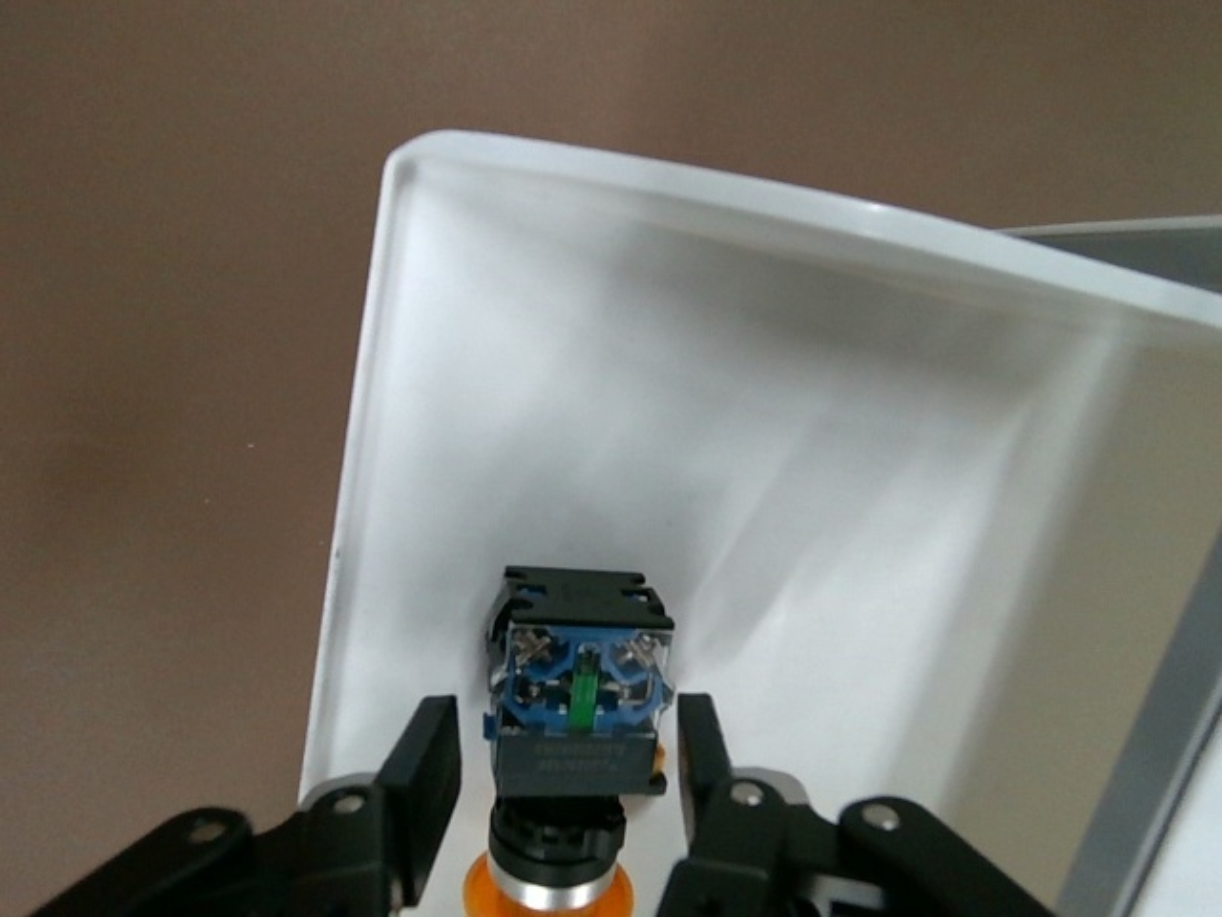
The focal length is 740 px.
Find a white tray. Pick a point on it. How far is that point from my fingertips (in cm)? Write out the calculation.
Where the fingertips would meet: pixel (566, 730), depth ≈ 16.4 cm
White tray: pixel (902, 453), depth ≈ 16.9 cm
Ahead = object depth - fingertip depth = 16.9 - 16.4 = 0.5 cm
Right of the fingertips ≈ 7.7 cm
Down from the fingertips ≈ -6.2 cm
Total distance = sqrt(ahead^2 + right^2 + down^2) = sqrt(0.5^2 + 7.7^2 + (-6.2)^2) = 9.9 cm
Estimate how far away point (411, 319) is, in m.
0.14
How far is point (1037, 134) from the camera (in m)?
0.39
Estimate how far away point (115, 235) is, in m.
0.32
